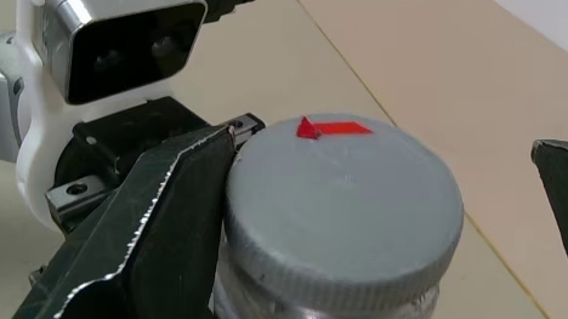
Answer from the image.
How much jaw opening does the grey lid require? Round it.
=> 4 cm
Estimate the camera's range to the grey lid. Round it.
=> 9 cm
